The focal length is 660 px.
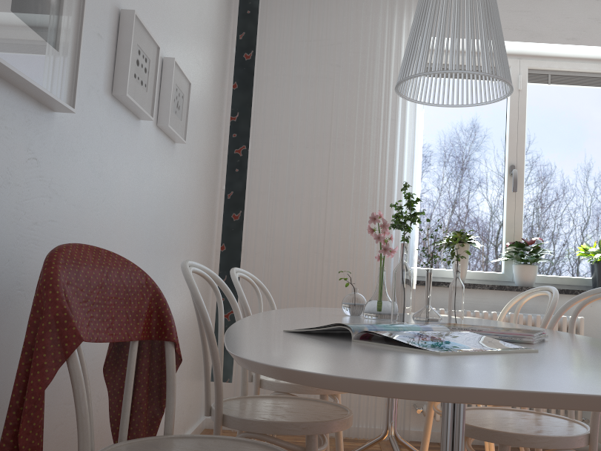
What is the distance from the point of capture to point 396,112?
155 inches

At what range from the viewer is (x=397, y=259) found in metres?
3.87

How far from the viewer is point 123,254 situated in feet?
7.36

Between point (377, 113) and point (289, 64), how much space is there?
0.61 meters

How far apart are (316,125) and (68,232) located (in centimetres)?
238

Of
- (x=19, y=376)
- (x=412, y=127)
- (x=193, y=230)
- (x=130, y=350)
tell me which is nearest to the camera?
(x=19, y=376)

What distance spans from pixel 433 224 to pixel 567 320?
3.29 ft

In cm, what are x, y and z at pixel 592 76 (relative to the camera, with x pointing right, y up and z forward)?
(191, 98, 421)

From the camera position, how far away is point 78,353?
50.6 inches

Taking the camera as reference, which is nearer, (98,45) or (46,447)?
(46,447)

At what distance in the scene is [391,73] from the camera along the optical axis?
3.97 meters

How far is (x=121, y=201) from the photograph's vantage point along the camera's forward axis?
219cm

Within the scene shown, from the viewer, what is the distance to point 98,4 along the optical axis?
6.21 feet

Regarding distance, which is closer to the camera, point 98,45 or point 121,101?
point 98,45

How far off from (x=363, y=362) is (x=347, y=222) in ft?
10.1

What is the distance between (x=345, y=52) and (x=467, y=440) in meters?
2.65

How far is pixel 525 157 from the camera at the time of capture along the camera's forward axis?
13.7ft

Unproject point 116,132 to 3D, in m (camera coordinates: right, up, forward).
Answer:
(-0.58, 0.29, 2.11)

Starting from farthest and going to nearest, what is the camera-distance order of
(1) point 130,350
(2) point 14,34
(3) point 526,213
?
(3) point 526,213, (1) point 130,350, (2) point 14,34

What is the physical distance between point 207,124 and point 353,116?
0.93 m

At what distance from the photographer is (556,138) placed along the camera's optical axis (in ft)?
13.8

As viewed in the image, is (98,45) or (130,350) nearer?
(130,350)

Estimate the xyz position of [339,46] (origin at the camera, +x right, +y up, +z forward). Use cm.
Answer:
(24, 109, 400)
